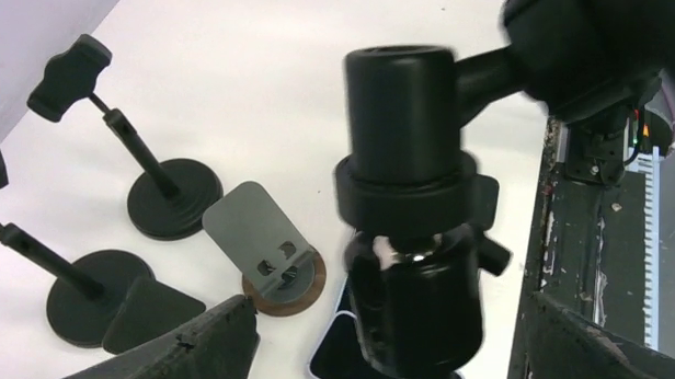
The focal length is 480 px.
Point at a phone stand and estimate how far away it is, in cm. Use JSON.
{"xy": [175, 191], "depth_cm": 56.5}
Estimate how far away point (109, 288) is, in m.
0.513
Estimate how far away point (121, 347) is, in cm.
38.4
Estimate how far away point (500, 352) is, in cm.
49.4
